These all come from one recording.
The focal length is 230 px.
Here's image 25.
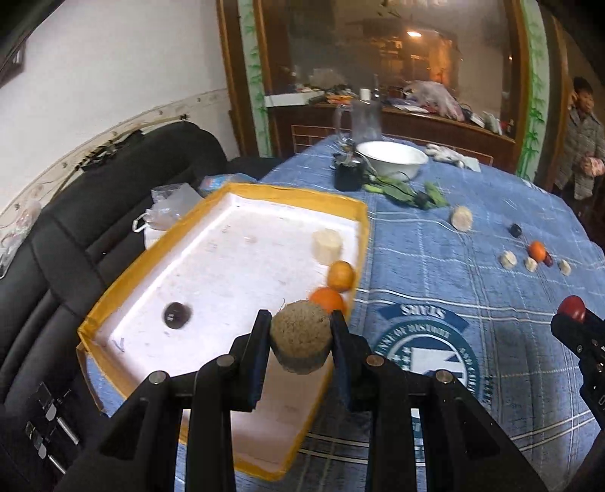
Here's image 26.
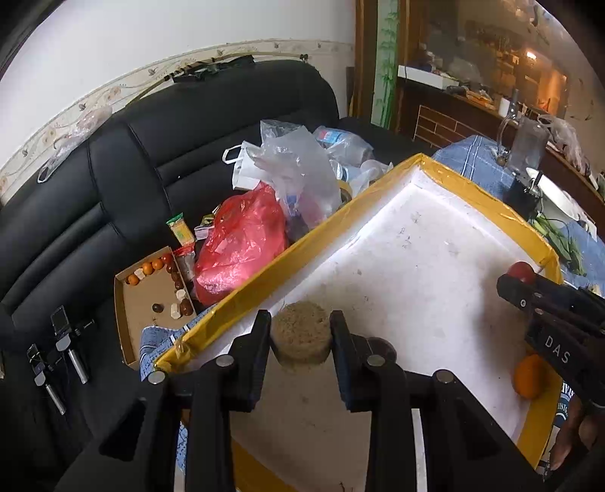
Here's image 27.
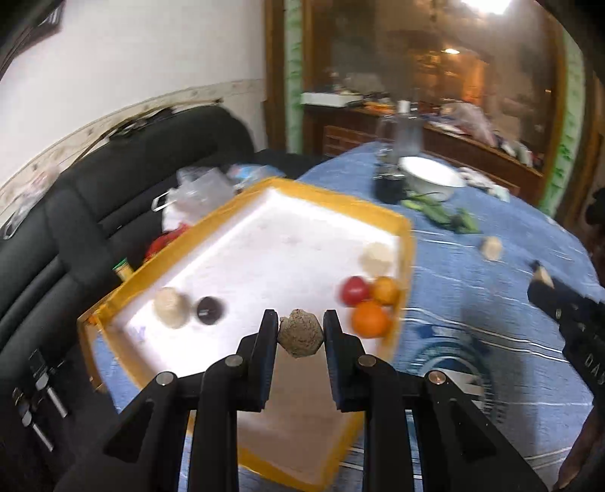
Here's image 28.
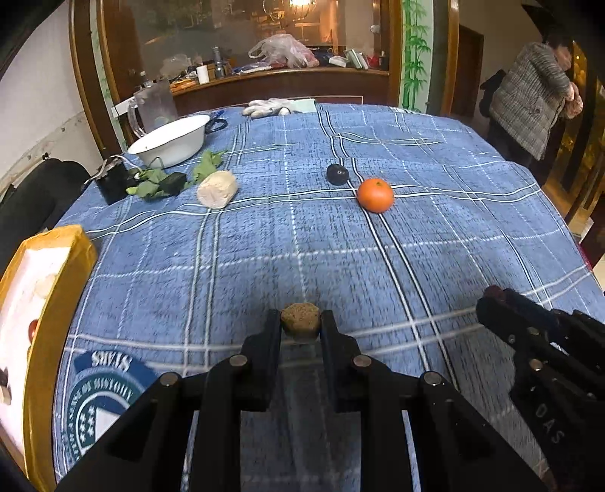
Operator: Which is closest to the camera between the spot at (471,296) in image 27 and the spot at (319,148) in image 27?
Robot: the spot at (471,296) in image 27
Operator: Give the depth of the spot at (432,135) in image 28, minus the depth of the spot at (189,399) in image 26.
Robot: 270 mm
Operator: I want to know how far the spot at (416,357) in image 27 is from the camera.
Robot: 179 mm
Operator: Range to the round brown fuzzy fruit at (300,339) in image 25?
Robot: 96 mm
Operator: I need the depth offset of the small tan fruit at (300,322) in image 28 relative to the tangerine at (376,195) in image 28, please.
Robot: -79 mm
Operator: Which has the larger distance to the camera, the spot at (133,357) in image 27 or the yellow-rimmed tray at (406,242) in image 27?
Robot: the yellow-rimmed tray at (406,242) in image 27
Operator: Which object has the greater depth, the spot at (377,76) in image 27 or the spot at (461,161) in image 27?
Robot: the spot at (377,76) in image 27
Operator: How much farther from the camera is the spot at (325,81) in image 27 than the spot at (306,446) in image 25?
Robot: 815 mm
